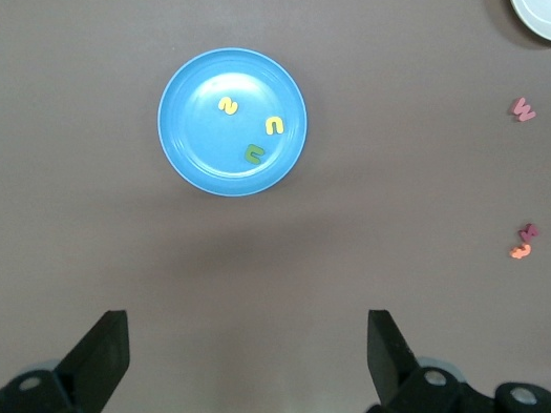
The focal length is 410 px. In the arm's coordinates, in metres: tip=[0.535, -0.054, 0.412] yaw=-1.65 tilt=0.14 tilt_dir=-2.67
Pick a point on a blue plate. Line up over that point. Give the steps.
Blue plate: at (233, 112)
Where the gripper would land: (246, 150)
Gap right in the image ~ -0.016 m
Gap up in the image ~ 0.052 m
Image right, in the arm's axes = (cos(yaw), sin(yaw)) = (cos(-1.65), sin(-1.65)) = (-0.079, -0.997)
Image up, in the arm's axes = (-sin(yaw), cos(yaw)) = (0.997, -0.079)
Move = gap right * image right + gap up * image up = -0.016 * (-0.079, -0.997) + 0.052 * (0.997, -0.079) = (0.053, 0.012) m
Goal = tip + move = (0.535, -0.054) + (0.053, 0.012) = (0.588, -0.042) m
Length of the move = sqrt(0.053**2 + 0.012**2) = 0.054 m
Lined up before the move (within 0.02 m)? 0.054 >= 0.02, so no
